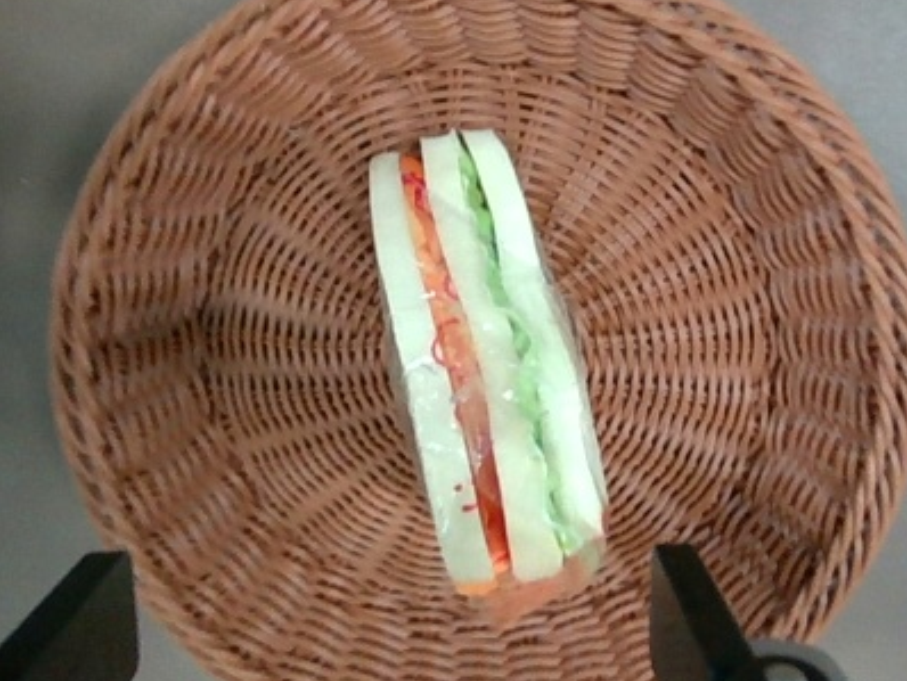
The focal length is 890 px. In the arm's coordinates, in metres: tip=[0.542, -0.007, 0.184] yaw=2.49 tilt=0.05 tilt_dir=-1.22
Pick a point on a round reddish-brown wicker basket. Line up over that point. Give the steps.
Round reddish-brown wicker basket: pixel (213, 351)
Where the gripper would land: (478, 423)
Offset right in the picture ≈ -0.111 m
Offset up in the picture ≈ -0.003 m
Picture right, in the arm's axes = (cos(yaw), sin(yaw)) = (cos(2.49), sin(2.49)) = (-0.795, 0.606)
Picture up, in the arm's axes = (-sin(yaw), cos(yaw)) = (-0.606, -0.795)
Move = offset right × picture right + offset up × picture up = -0.111 × (-0.795, 0.606) + (-0.003) × (-0.606, -0.795) = (0.090, -0.065) m
New position = tip + move = (0.542, -0.007) + (0.090, -0.065) = (0.632, -0.072) m
Distance to move = √(0.090² + (-0.065)²) = 0.111 m
Already lined up (within 0.02 m)? 0.111 ≥ 0.02, so no
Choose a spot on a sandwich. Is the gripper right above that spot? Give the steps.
Sandwich: pixel (486, 372)
Where the gripper would land: (478, 423)
Offset right in the picture ≈ 0.002 m
Offset up in the picture ≈ 0.012 m
Picture right, in the arm's axes = (cos(yaw), sin(yaw)) = (cos(2.49), sin(2.49)) = (-0.795, 0.606)
Picture up, in the arm's axes = (-sin(yaw), cos(yaw)) = (-0.606, -0.795)
Move = offset right × picture right + offset up × picture up = 0.002 × (-0.795, 0.606) + 0.012 × (-0.606, -0.795) = (-0.009, -0.008) m
New position = tip + move = (0.542, -0.007) + (-0.009, -0.008) = (0.533, -0.015) m
Distance to move = √((-0.009)² + (-0.008)²) = 0.012 m
Lined up (within 0.02 m)? 0.012 < 0.02, so yes
